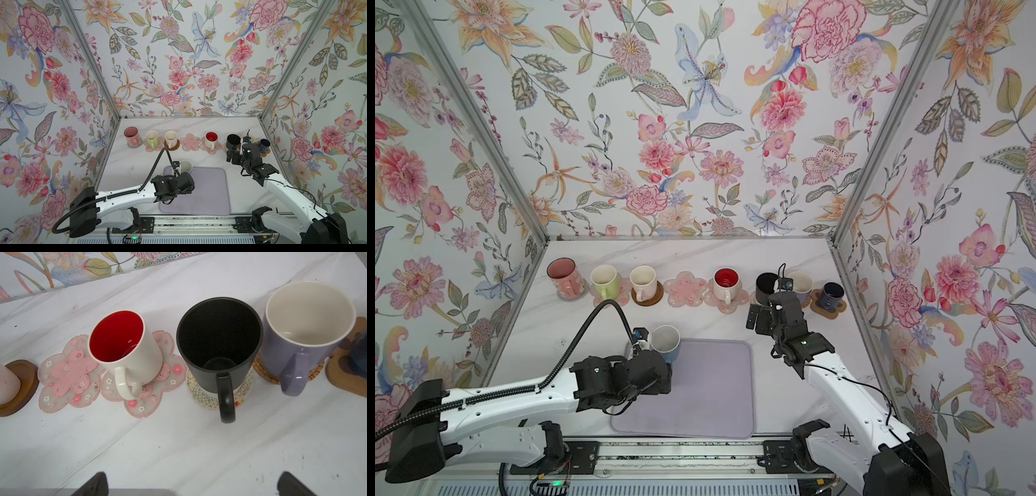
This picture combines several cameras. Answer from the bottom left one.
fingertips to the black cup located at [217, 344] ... 18.9 centimeters
